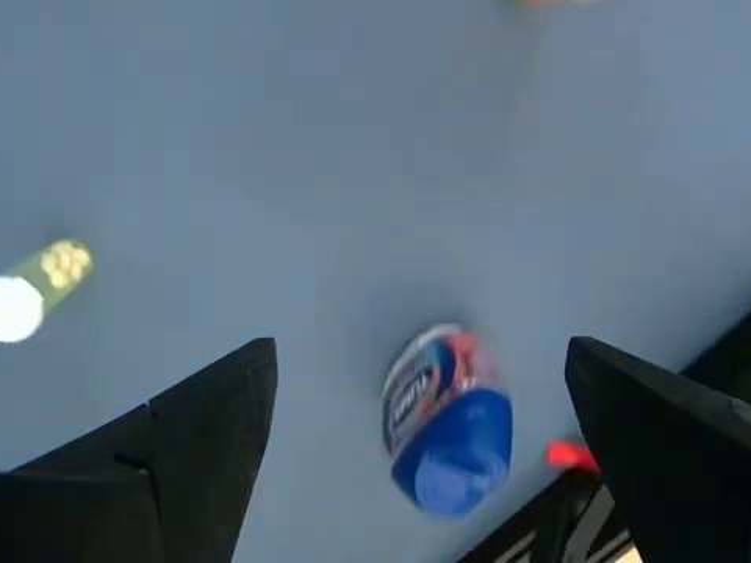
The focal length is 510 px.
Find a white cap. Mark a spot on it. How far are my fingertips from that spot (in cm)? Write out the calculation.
Where the fingertips would meet: at (437, 364), depth ~ 10.9 cm
White cap: at (2, 302), depth ~ 20.6 cm
Ahead = object depth - fingertip depth = 20.6 - 10.9 = 9.7 cm
Right of the fingertips ~ -16.7 cm
Down from the fingertips ~ -0.8 cm
Total distance = sqrt(ahead**2 + right**2 + down**2) = sqrt(9.7**2 + (-16.7)**2 + (-0.8)**2) = 19.3 cm
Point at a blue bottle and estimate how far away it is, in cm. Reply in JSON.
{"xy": [446, 405], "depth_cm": 22.7}
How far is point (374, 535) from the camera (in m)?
0.347
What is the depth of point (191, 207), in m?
0.260
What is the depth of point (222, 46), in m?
0.233
